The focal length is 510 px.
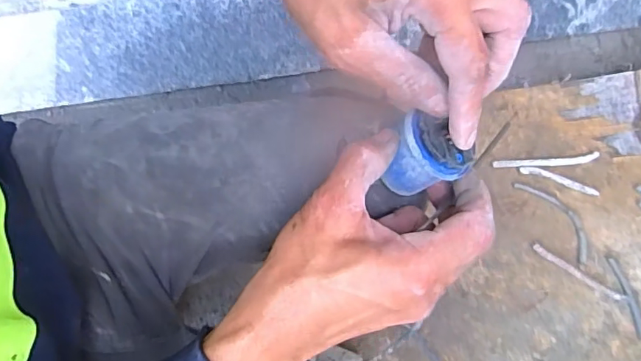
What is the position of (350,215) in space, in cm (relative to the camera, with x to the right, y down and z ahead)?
(1.6, 1.9, 27.2)

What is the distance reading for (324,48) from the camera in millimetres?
250

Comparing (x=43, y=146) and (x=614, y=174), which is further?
(x=614, y=174)

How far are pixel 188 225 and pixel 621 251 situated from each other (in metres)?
0.672

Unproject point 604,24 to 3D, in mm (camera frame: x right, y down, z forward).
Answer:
(495, -272, 884)

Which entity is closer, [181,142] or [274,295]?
[274,295]

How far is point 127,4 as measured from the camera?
0.790m

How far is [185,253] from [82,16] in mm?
568

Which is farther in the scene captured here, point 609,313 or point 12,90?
point 12,90

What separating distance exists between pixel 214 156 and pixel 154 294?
143 millimetres

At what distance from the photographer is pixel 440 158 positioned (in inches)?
11.22

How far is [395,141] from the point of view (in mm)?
296

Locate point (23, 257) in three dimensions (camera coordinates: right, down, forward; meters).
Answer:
(-0.194, 0.050, 0.332)

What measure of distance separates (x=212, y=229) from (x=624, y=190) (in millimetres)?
692

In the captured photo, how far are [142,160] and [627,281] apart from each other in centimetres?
70.8

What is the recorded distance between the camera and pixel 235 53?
83.4 centimetres

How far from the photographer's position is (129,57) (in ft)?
2.698

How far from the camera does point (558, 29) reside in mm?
863

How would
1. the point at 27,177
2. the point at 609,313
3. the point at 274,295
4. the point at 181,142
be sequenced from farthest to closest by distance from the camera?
the point at 609,313, the point at 27,177, the point at 181,142, the point at 274,295

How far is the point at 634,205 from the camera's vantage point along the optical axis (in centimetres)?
77.9

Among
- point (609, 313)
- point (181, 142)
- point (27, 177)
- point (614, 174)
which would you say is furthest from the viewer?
point (614, 174)

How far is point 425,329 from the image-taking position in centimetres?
72.5

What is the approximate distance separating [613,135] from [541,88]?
135 millimetres
